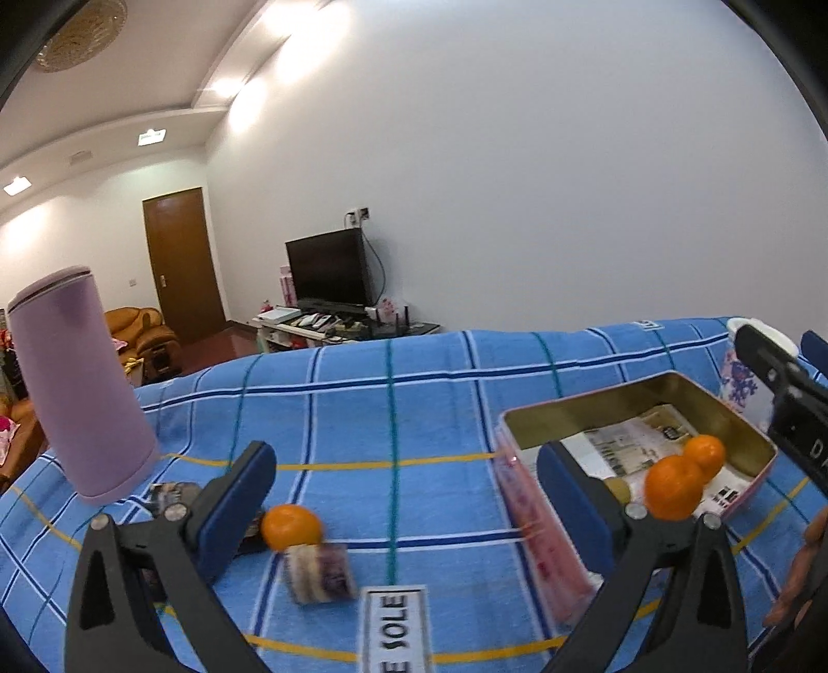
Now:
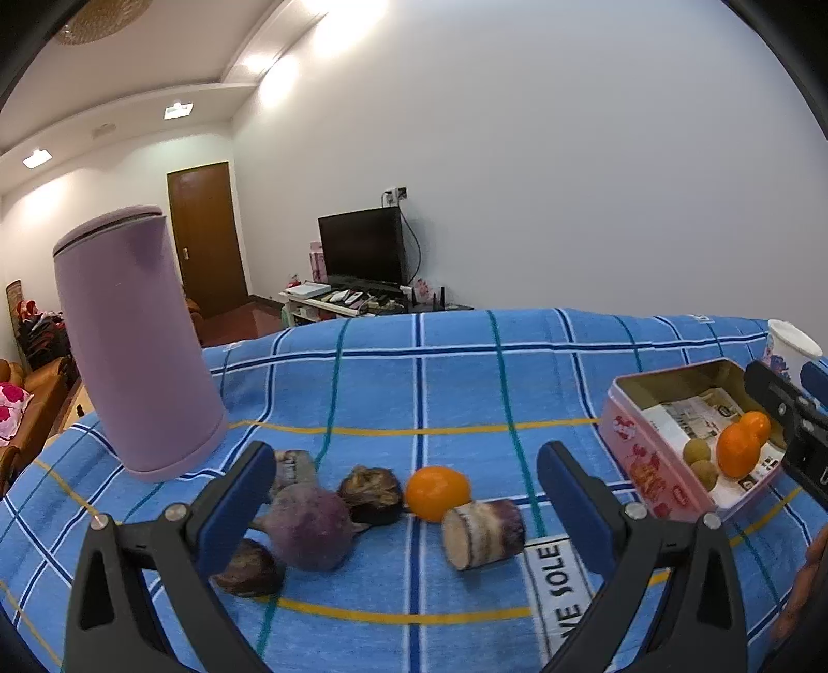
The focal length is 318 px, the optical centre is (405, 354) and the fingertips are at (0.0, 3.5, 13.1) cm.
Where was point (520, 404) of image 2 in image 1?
[410, 439]
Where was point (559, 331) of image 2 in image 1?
[459, 357]
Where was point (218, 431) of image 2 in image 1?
[147, 462]
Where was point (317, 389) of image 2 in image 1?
[225, 424]
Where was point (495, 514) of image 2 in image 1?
[318, 558]
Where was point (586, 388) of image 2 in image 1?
[488, 419]
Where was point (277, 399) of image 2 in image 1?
[196, 434]
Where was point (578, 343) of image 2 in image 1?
[481, 369]
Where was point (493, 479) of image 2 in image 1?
[359, 519]
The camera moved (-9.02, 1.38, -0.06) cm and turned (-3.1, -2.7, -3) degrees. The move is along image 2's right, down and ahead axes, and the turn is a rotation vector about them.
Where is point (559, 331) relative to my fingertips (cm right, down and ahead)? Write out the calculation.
In image 1: (459, 357)
Lens distortion: too large to triangulate
Estimated depth ≈ 29.7 cm
Right of the camera ≈ 15.7 cm
Down from the camera ≈ -2.3 cm
From the fingertips = (right, down, depth) − fingertips = (15.7, -2.3, 29.7) − (0.0, 3.5, 13.1) = (15.7, -5.8, 16.6) cm
Would the fingertips close on that exact spot? no
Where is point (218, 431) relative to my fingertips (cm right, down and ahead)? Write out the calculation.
In image 1: (147, 462)
Lens distortion: too large to triangulate
Estimated depth ≈ 26.0 cm
Right of the camera ≈ -18.0 cm
Down from the camera ≈ 7.4 cm
From the fingertips = (right, down, depth) − fingertips = (-18.0, 7.4, 26.0) − (0.0, 3.5, 13.1) = (-18.0, 3.9, 12.9) cm
Would the fingertips close on that exact spot? no
